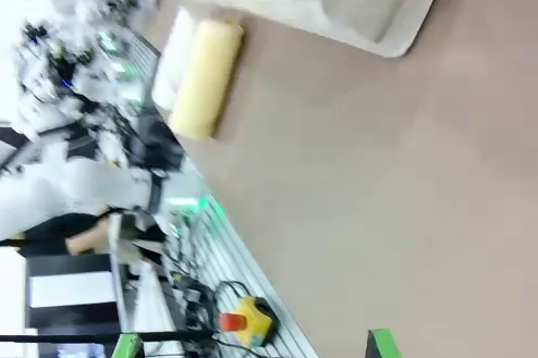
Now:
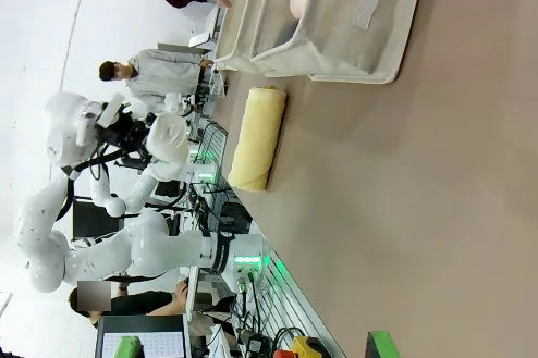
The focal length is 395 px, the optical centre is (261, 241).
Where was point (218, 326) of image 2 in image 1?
[149, 266]
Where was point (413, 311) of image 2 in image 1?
[407, 333]
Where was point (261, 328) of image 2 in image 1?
[199, 274]
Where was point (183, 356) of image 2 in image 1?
[114, 299]
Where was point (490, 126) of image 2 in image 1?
[533, 156]
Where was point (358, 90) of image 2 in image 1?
[349, 51]
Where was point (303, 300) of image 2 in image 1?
[247, 254]
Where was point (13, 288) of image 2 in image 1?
out of view
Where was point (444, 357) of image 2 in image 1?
out of view
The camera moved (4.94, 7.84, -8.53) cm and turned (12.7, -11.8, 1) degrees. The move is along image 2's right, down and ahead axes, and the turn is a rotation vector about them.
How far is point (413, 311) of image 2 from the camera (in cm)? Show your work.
Same point in image 1: (407, 333)
Lens distortion: too large to triangulate
Depth ≈ 35.6 cm
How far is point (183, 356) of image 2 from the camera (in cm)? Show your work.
Same point in image 1: (114, 299)
Lens distortion: too large to triangulate
Depth ≈ 140.8 cm
